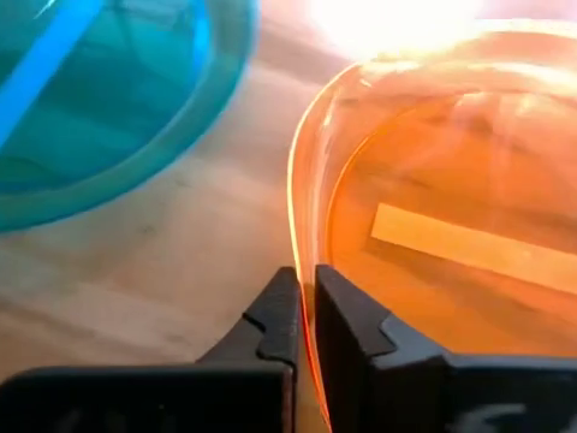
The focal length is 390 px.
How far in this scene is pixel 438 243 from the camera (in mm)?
132

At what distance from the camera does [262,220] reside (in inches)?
4.89

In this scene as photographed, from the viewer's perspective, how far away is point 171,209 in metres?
0.12

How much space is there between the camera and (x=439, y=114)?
149 mm

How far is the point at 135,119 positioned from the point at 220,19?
5.3cm

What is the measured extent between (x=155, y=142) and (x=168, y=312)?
55 mm

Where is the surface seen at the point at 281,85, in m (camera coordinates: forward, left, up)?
(0.142, 0.003, 0.047)

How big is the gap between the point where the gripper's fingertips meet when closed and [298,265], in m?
0.01

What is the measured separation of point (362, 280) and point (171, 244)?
6.0 centimetres

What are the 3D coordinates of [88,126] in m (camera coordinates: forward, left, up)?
(0.125, 0.065, 0.029)

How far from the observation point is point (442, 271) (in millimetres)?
129

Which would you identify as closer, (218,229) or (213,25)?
(218,229)

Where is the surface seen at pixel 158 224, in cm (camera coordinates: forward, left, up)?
(11.8, 4.0, -0.2)

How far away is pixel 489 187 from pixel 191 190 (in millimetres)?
104

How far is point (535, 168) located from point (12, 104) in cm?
18.4

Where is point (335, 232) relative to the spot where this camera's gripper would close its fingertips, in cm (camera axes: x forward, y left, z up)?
(1.7, -0.9, 1.3)

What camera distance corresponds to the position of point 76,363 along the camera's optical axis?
0.337ft

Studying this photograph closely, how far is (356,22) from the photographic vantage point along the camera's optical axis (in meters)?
0.16

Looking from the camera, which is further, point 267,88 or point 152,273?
point 267,88

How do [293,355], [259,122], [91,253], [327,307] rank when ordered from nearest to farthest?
[293,355], [327,307], [91,253], [259,122]

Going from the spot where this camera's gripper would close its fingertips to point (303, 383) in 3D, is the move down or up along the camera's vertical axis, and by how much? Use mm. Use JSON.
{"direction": "down", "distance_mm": 29}

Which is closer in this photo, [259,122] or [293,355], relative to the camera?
[293,355]

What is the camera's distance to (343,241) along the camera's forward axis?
0.13m

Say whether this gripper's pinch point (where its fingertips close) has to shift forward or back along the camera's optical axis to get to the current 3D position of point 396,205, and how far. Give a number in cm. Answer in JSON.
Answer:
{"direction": "forward", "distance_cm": 2.4}

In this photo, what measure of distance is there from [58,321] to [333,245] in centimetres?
8.3

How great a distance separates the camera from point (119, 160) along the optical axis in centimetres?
12.3

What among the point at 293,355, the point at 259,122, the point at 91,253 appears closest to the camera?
the point at 293,355
